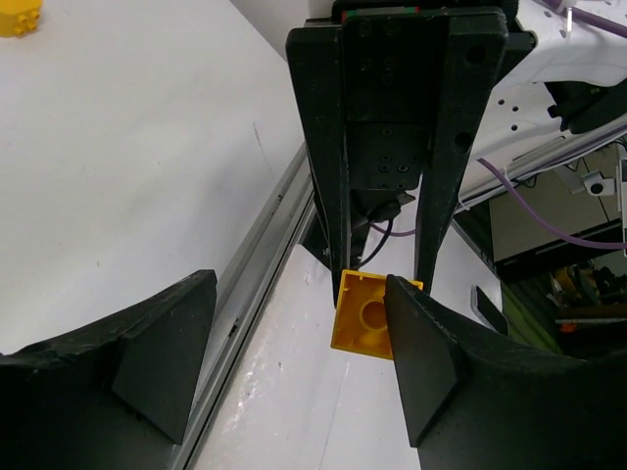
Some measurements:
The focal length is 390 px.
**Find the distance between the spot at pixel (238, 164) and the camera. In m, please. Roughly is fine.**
~0.54m

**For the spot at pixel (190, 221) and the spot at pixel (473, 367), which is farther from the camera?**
the spot at pixel (190, 221)

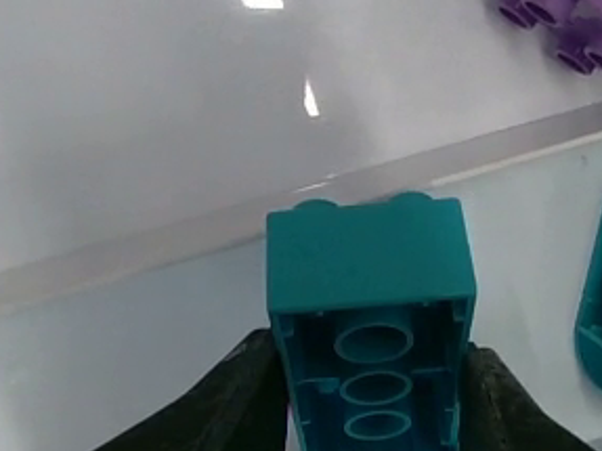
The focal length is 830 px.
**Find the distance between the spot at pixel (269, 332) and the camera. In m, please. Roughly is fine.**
~0.15m

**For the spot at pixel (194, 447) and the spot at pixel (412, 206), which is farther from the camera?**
the spot at pixel (412, 206)

